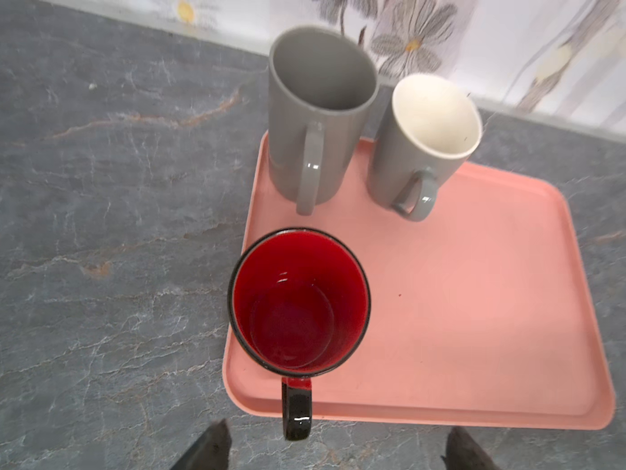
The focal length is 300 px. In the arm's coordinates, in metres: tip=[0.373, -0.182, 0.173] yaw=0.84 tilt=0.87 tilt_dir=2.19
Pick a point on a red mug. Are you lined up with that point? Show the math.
Red mug: at (298, 288)
Spot straight below the gripper: (297, 421)
Gap right in the image ~ 0.007 m
Gap up in the image ~ 0.095 m
Image right, in the arm's axes = (cos(yaw), sin(yaw)) = (cos(0.84), sin(0.84)) = (0.667, 0.745)
Image up, in the arm's axes = (-sin(yaw), cos(yaw)) = (-0.745, 0.667)
Move = gap right * image right + gap up * image up = 0.007 * (0.667, 0.745) + 0.095 * (-0.745, 0.667) = (-0.066, 0.069) m
Goal = tip + move = (0.373, -0.182) + (-0.066, 0.069) = (0.307, -0.113) m
Distance to move = sqrt((-0.066)**2 + 0.069**2) = 0.095 m
Lined up (within 0.02 m)? 0.095 >= 0.02, so no
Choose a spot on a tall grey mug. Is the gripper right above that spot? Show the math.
Tall grey mug: at (430, 130)
Spot straight below the gripper: (297, 421)
Gap right in the image ~ 0.116 m
Gap up in the image ~ 0.227 m
Image right, in the arm's axes = (cos(yaw), sin(yaw)) = (cos(0.84), sin(0.84)) = (0.667, 0.745)
Image up, in the arm's axes = (-sin(yaw), cos(yaw)) = (-0.745, 0.667)
Move = gap right * image right + gap up * image up = 0.116 * (0.667, 0.745) + 0.227 * (-0.745, 0.667) = (-0.092, 0.238) m
Goal = tip + move = (0.373, -0.182) + (-0.092, 0.238) = (0.281, 0.056) m
Distance to move = sqrt((-0.092)**2 + 0.238**2) = 0.255 m
Lined up (within 0.02 m)? 0.255 >= 0.02, so no
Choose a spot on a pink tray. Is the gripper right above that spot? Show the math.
Pink tray: at (481, 350)
Spot straight below the gripper: (297, 421)
Gap right in the image ~ 0.190 m
Gap up in the image ~ 0.050 m
Image right, in the arm's axes = (cos(yaw), sin(yaw)) = (cos(0.84), sin(0.84)) = (0.667, 0.745)
Image up, in the arm's axes = (-sin(yaw), cos(yaw)) = (-0.745, 0.667)
Move = gap right * image right + gap up * image up = 0.190 * (0.667, 0.745) + 0.050 * (-0.745, 0.667) = (0.089, 0.175) m
Goal = tip + move = (0.373, -0.182) + (0.089, 0.175) = (0.462, -0.007) m
Distance to move = sqrt(0.089**2 + 0.175**2) = 0.196 m
Lined up (within 0.02 m)? 0.196 >= 0.02, so no
